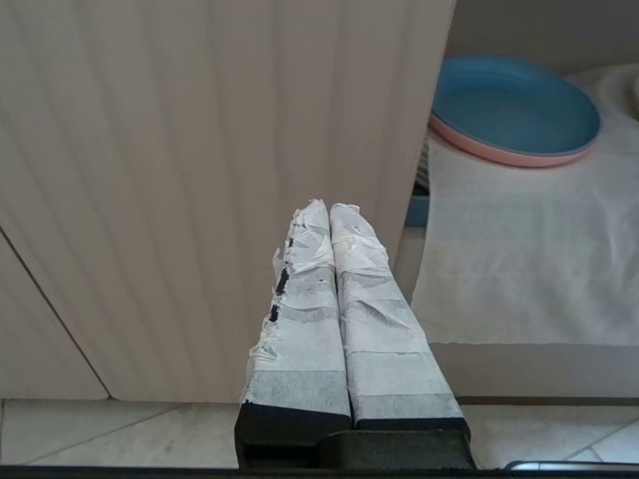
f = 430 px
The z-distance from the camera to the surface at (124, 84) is 31.3 cm.
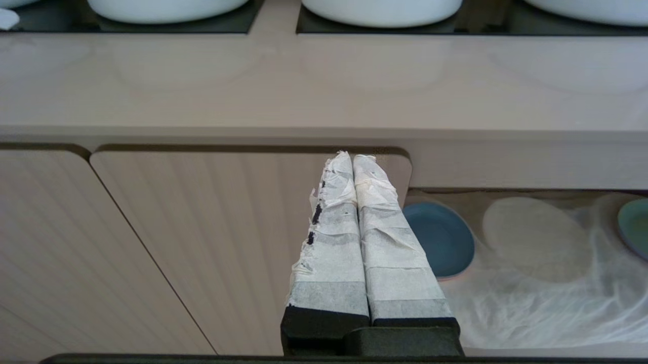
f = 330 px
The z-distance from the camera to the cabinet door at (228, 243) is 51.2 cm.
